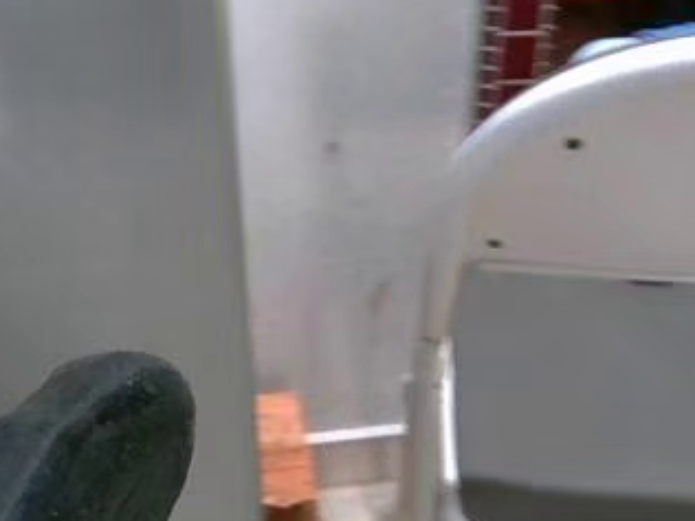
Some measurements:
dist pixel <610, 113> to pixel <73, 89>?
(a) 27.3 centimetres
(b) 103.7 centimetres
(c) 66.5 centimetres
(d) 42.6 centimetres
(a) 27.3 centimetres
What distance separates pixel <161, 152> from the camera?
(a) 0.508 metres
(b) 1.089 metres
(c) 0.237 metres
(a) 0.508 metres
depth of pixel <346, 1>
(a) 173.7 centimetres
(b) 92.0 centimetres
(b) 92.0 centimetres
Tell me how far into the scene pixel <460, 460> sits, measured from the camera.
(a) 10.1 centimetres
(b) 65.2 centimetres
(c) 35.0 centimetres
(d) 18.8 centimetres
(b) 65.2 centimetres
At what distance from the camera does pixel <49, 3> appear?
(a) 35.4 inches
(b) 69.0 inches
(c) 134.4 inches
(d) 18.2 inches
(d) 18.2 inches
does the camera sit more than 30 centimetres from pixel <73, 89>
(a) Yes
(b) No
(a) Yes
